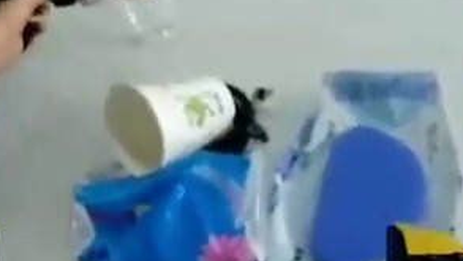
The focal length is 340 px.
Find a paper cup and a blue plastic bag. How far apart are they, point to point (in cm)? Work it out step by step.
Paper cup: pixel (157, 122), depth ≈ 21.4 cm
Blue plastic bag: pixel (180, 219), depth ≈ 19.5 cm
Gap in the image plane ≈ 6.0 cm
Depth gap = 21.4 - 19.5 = 1.9 cm
Total distance = sqrt(gap in the image plane^2 + depth gap^2) = sqrt(6.0^2 + 1.9^2) = 6.3 cm
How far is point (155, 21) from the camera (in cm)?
44.1
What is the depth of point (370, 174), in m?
0.196
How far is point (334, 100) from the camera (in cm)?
25.2
